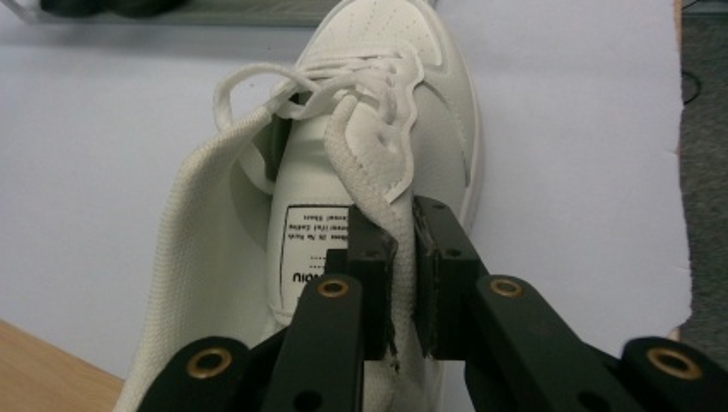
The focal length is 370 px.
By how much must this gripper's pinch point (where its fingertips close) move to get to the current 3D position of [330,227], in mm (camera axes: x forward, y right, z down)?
(3, -19, 0)

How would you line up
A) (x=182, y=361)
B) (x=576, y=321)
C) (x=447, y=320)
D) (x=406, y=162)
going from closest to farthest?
(x=182, y=361), (x=447, y=320), (x=406, y=162), (x=576, y=321)

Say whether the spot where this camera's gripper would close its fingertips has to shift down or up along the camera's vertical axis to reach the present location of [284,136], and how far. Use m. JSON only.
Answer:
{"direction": "up", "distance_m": 0.034}

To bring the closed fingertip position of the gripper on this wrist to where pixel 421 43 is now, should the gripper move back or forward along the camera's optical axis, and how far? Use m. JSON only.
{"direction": "forward", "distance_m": 0.054}

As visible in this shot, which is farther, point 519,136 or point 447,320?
point 519,136

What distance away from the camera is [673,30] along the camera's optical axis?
0.21 m

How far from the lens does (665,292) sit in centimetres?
15.9

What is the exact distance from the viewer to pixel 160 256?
9.3 centimetres

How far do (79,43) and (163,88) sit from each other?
0.512 ft

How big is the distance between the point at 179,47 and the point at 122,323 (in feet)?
0.78

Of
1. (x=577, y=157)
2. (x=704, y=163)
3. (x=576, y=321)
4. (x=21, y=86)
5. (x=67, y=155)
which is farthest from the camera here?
(x=704, y=163)

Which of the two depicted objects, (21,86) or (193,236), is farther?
(21,86)

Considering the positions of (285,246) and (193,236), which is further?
(285,246)

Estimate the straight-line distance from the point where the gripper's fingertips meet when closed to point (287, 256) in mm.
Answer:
35

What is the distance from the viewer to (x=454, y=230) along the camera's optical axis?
0.09 m

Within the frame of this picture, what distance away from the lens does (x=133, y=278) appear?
0.23 meters

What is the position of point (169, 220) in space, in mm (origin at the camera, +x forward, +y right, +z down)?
(93, -48, 4)

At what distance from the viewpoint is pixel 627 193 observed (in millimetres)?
180

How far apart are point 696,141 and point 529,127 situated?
940 mm

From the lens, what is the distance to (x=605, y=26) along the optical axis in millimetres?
224

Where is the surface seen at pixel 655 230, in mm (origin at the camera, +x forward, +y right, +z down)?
(170, 134, 12)

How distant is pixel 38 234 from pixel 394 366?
1.025 feet

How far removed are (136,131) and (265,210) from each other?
0.22 meters

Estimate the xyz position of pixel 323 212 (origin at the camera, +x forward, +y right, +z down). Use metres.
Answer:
(0.119, -0.013, 0.002)

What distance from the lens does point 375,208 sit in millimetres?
93

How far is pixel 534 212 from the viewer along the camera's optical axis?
0.19m

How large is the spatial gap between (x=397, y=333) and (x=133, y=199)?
24.9 cm
